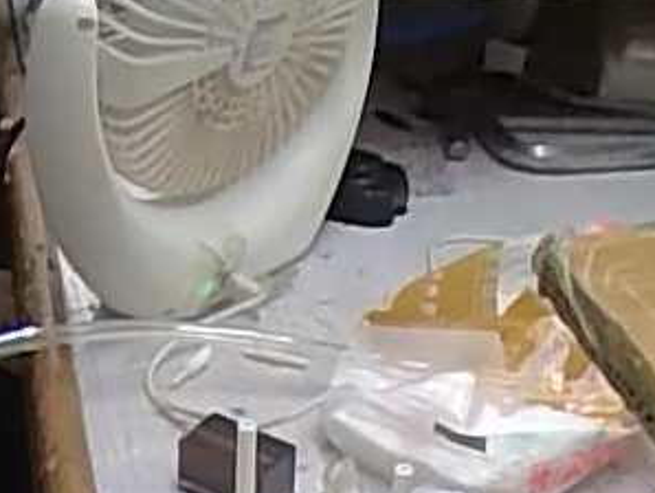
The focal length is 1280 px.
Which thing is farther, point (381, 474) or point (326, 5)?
point (326, 5)

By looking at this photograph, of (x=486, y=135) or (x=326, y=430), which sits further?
(x=486, y=135)

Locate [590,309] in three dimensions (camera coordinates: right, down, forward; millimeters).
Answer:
(66, 16, 331)

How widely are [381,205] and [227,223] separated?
12.9 centimetres

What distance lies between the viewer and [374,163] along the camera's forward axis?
69.7 cm

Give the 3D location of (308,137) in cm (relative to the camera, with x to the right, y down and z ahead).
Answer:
(-1.0, -5.4, 64.1)

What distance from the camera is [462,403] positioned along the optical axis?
46.7 centimetres

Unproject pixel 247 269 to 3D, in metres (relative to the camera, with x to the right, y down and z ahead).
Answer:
(-0.037, 0.011, 0.594)

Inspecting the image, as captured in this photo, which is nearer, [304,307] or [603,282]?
[603,282]

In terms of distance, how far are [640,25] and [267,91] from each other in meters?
0.337

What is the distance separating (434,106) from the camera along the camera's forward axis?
2.658ft

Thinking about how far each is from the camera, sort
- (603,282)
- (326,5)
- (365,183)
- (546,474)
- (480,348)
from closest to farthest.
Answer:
(603,282) → (546,474) → (480,348) → (326,5) → (365,183)

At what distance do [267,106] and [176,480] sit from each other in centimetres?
19.6

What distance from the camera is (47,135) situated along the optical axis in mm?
512

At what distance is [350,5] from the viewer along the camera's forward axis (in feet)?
1.997

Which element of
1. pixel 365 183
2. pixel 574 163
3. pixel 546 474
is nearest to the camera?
pixel 546 474

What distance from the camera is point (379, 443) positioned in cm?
49.0

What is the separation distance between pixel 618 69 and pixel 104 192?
45.9 cm

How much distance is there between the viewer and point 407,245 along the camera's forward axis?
2.248 feet

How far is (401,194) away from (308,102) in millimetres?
98

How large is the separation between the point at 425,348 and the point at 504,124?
0.992 feet

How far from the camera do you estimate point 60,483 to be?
46.5cm

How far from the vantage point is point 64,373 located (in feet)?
1.702
